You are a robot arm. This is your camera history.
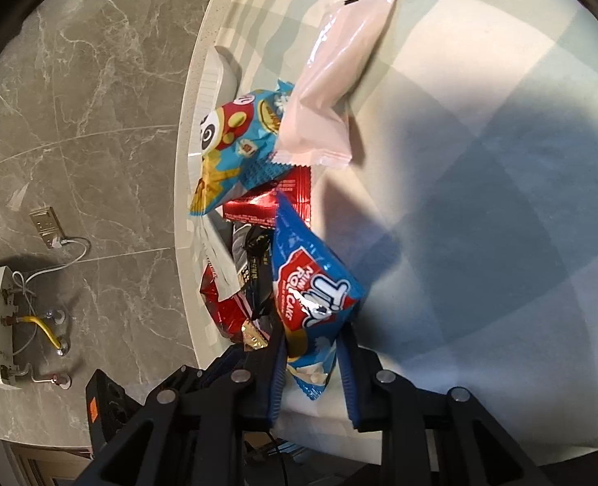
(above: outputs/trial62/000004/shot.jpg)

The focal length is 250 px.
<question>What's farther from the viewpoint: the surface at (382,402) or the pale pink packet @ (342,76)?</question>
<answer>the pale pink packet @ (342,76)</answer>
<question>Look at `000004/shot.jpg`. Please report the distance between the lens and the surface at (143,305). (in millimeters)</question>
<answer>605 mm</answer>
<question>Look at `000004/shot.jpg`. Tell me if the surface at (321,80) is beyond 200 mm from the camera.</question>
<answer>nope</answer>
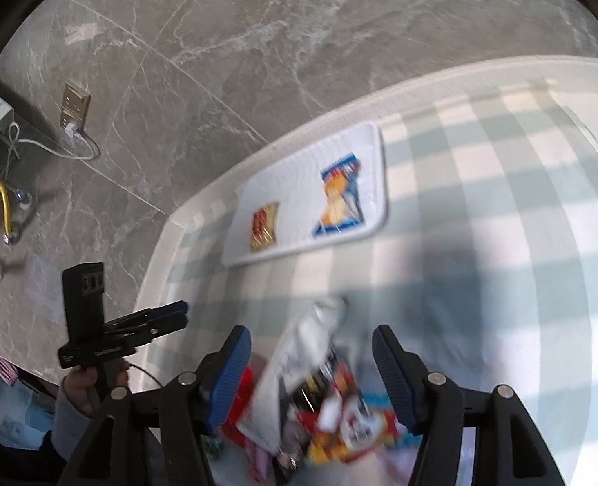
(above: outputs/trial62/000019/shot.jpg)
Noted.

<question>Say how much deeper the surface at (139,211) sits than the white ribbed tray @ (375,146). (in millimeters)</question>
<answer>324 mm</answer>
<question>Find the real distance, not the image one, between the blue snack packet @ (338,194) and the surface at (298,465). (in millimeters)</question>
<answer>269 mm</answer>
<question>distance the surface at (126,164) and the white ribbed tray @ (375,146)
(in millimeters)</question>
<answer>560 mm</answer>
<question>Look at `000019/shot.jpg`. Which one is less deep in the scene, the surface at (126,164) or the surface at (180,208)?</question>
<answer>the surface at (126,164)</answer>
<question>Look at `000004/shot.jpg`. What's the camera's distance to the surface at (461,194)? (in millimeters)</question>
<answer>68 mm</answer>
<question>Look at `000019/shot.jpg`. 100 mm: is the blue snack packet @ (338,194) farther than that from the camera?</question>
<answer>yep</answer>
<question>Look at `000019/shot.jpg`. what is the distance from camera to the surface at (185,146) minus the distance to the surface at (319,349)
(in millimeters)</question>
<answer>228 mm</answer>
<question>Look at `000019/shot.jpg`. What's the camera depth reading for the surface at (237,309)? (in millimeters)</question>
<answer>338 mm</answer>
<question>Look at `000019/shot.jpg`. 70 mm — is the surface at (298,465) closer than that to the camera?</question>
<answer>nope</answer>
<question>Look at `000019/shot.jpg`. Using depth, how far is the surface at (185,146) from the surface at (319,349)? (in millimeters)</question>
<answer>440 mm</answer>
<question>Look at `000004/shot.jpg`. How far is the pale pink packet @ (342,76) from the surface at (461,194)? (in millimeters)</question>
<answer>67 mm</answer>
